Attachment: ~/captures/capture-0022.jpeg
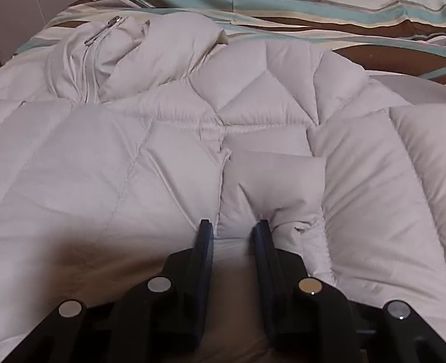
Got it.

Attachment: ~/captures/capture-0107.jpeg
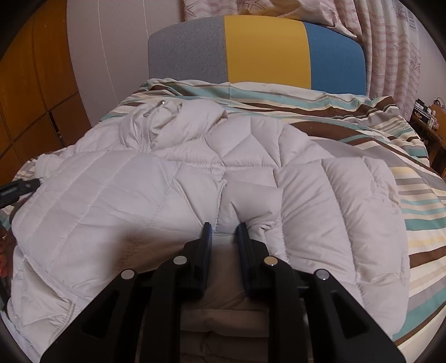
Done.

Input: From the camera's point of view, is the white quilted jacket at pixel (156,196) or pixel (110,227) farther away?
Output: the white quilted jacket at pixel (156,196)
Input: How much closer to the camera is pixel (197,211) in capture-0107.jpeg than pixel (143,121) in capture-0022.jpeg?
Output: 1.6 inches
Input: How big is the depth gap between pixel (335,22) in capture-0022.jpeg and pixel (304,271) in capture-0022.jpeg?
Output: 18.6 inches
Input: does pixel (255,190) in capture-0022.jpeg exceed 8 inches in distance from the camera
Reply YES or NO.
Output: NO
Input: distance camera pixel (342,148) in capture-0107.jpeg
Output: 7.8 inches
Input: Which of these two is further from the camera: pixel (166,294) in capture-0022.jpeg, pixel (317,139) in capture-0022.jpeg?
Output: pixel (317,139) in capture-0022.jpeg
